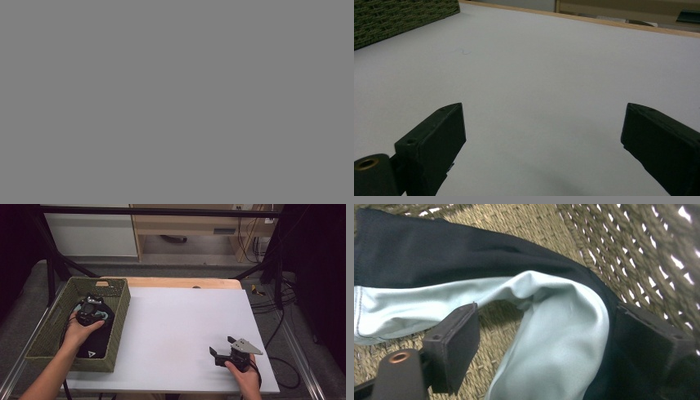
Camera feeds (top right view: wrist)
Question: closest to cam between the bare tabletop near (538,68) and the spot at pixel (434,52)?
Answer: the bare tabletop near (538,68)

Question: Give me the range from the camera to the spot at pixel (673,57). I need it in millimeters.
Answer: ~264 mm

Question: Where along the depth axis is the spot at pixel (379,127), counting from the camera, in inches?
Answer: ~7.1 in

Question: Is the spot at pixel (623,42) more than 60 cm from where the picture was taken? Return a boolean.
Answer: false

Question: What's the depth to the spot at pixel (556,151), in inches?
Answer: ~6.1 in

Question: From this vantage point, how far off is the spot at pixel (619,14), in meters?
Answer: ~1.237 m

